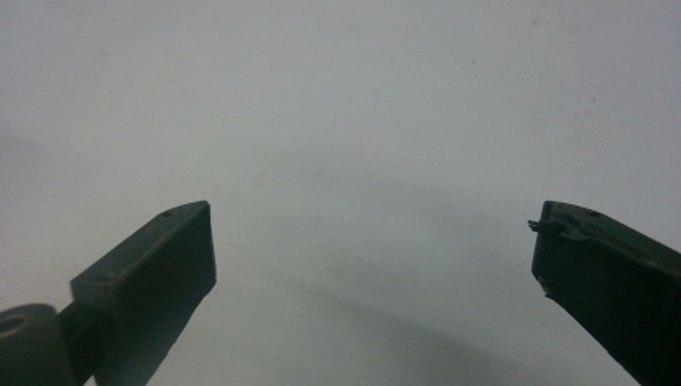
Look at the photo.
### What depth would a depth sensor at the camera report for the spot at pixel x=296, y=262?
~14.6 cm.

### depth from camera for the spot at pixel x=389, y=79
~19.6 cm.

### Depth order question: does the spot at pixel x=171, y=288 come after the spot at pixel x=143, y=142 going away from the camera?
No.

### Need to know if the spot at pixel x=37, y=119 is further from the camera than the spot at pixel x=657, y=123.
Yes.

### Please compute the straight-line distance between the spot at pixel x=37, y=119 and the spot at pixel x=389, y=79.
~20.4 cm.

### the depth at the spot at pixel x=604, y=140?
~16.5 cm.

